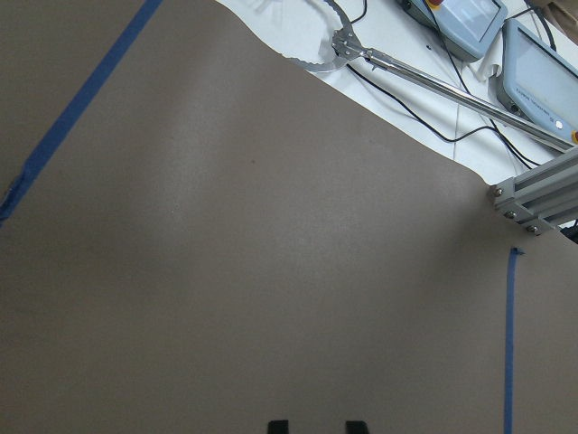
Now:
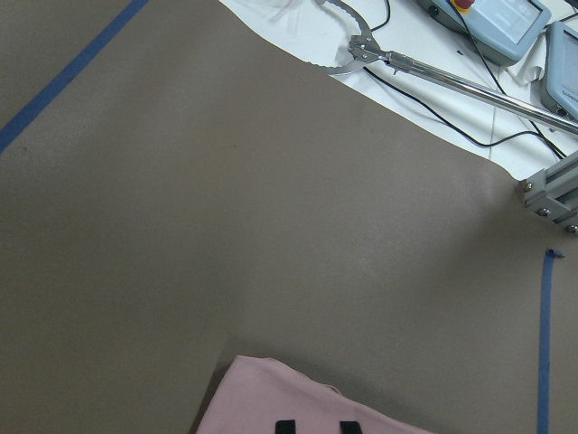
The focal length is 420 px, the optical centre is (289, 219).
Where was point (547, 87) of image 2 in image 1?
[504, 84]
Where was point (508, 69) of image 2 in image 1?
[469, 64]
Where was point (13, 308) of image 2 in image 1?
[71, 334]
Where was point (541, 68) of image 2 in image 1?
[498, 65]
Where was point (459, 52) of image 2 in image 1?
[428, 47]
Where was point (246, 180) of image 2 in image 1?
[265, 195]
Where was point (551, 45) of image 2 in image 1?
[507, 42]
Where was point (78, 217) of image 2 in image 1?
[118, 240]
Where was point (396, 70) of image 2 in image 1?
[374, 66]
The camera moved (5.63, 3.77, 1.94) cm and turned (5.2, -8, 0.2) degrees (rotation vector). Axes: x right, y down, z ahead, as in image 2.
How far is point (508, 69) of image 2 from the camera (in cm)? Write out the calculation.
Match in image 1: (469, 64)
Lens distortion: small
With the camera's turn undone = (469, 64) rotated by (-5.2, 8, -0.2) degrees = (536, 96)
Shift in x = 536 - 508 = 28 px
Pixels from centre = 536 - 289 = 247 px
Depth = (focal length × move right - pixels from centre × move ahead) / shift = (420 × 5.63 - 247 × 1.94) / 28 = (2364.6 - 479.18) / 28 = 1885.42 / 28 = 67.3 cm
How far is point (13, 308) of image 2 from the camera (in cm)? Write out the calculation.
Match in image 1: (71, 334)
Lens distortion: small
With the camera's turn undone = (71, 334) rotated by (-5.2, 8, -0.2) degrees = (136, 369)
Shift in x = 136 - 13 = 123 px
Pixels from centre = 136 - 289 = -153 px
Depth = (focal length × move right - pixels from centre × move ahead) / shift = (420 × 5.63 - (-153) × 1.94) / 123 = (2364.6 - (-296.82)) / 123 = 2661.42 / 123 = 21.6 cm
